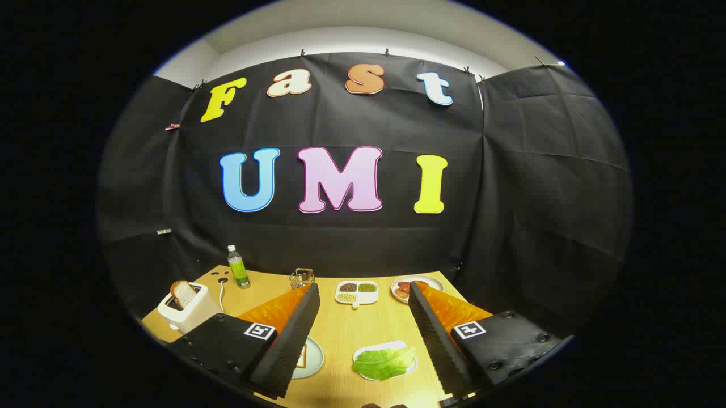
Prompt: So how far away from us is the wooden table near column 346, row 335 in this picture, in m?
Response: approx. 0.400 m

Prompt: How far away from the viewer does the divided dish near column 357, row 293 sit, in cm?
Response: approx. 61.1 cm

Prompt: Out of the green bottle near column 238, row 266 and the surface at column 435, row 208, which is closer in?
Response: the green bottle near column 238, row 266

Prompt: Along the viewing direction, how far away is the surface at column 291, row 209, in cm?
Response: approx. 75.4 cm

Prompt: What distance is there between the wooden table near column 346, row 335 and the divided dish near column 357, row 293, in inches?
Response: approx. 8.6 in

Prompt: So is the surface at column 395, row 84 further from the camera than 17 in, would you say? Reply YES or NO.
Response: YES

